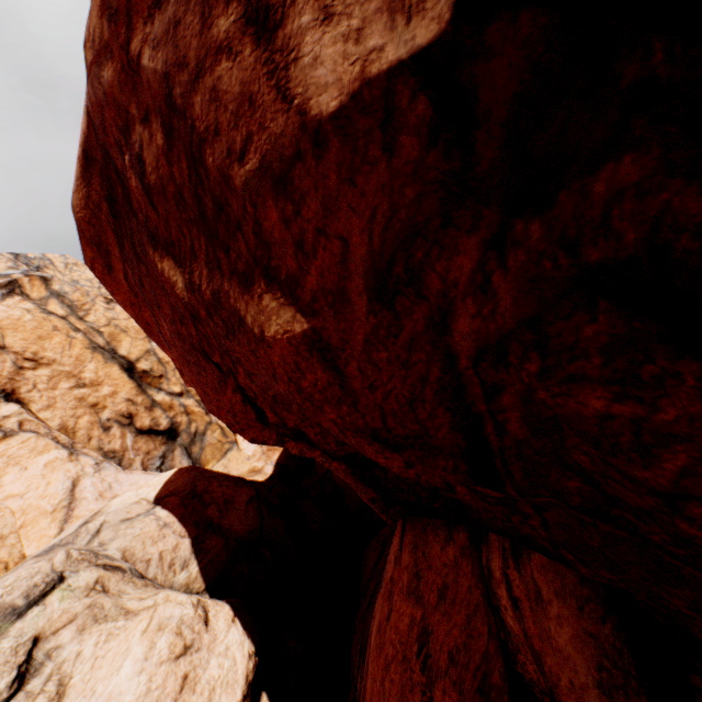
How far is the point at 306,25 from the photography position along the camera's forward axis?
2.54 meters

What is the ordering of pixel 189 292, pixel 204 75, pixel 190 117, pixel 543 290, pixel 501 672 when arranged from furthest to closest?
pixel 501 672
pixel 189 292
pixel 190 117
pixel 204 75
pixel 543 290

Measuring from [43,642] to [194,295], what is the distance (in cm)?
752

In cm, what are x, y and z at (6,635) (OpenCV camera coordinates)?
(-622, 513, 633)

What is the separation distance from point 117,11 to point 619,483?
6.76 m

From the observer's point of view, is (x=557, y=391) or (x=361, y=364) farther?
(x=361, y=364)

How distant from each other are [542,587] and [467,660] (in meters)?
1.83

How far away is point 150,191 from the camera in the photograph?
4.54 meters

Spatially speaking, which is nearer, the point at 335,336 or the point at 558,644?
the point at 335,336

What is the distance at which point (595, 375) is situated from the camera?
2109 mm

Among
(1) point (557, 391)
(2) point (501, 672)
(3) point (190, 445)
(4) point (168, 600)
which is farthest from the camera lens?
(3) point (190, 445)

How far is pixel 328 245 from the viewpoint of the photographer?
2.94 m

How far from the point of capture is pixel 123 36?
4.02 meters

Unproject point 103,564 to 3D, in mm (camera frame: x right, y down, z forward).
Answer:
(-5852, 5048, 8305)

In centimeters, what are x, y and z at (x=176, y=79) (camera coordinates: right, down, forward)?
(-179, -278, 360)

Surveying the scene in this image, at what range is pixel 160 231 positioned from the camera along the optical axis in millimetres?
4781

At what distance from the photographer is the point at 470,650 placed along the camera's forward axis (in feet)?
18.6

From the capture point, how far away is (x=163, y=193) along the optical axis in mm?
4402

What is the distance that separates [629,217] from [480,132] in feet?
3.39

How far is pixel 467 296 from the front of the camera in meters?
2.53

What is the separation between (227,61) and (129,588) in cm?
1031

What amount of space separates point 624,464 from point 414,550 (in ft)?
21.0

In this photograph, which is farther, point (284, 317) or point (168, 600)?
point (168, 600)
